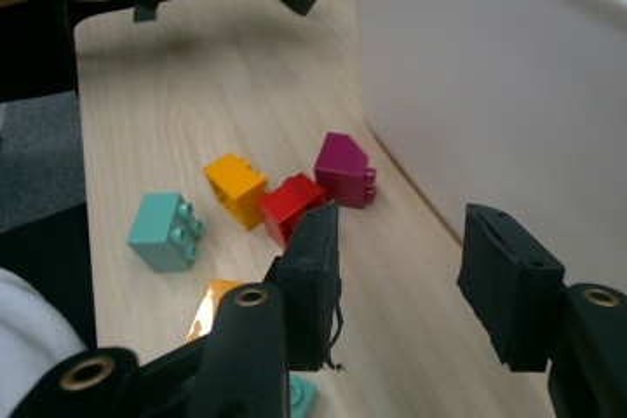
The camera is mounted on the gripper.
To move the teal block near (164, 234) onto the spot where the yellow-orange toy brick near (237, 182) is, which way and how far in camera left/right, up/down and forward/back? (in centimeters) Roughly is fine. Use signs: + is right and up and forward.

3, 3, 2

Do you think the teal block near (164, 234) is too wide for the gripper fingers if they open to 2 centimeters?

Yes.

